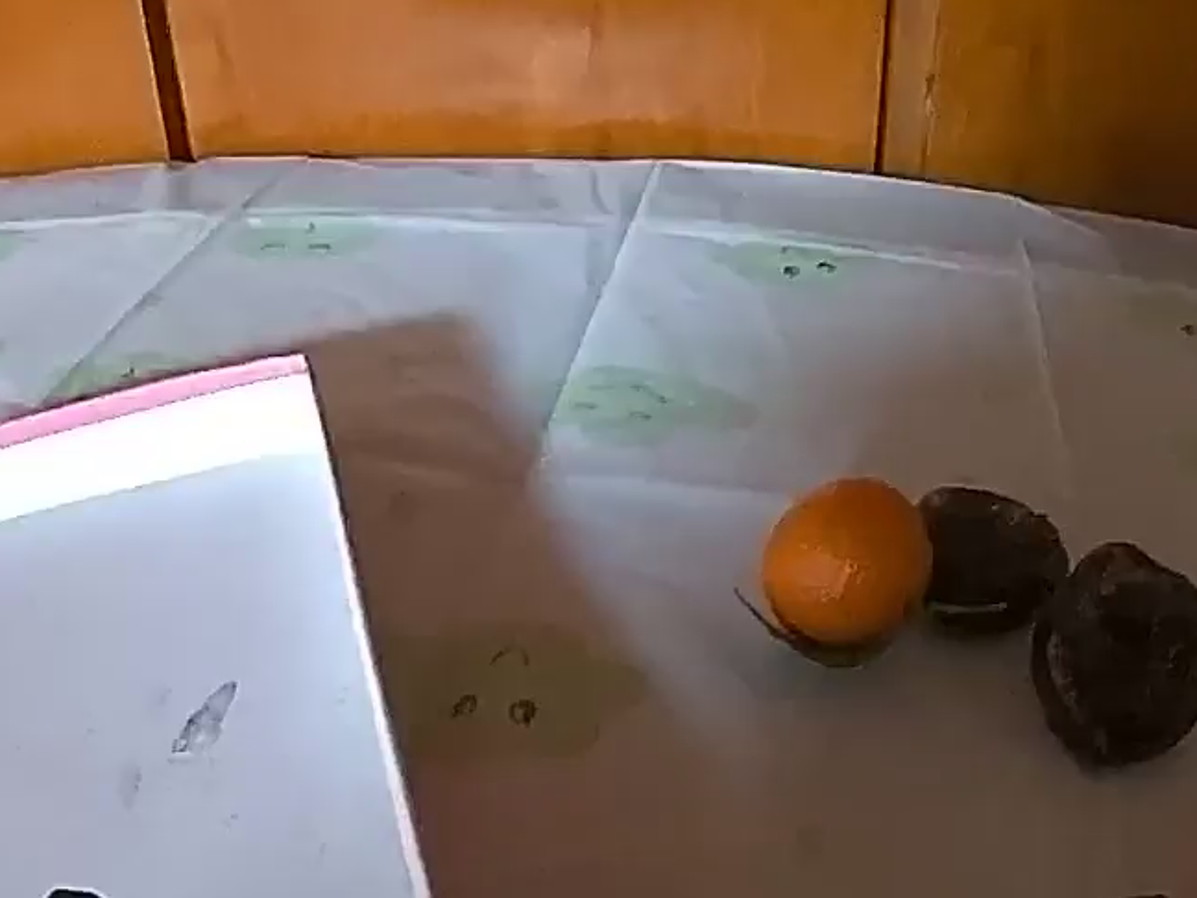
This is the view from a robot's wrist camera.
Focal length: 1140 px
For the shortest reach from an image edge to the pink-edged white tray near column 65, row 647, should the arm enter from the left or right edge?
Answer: left
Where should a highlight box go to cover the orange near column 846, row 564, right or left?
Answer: right
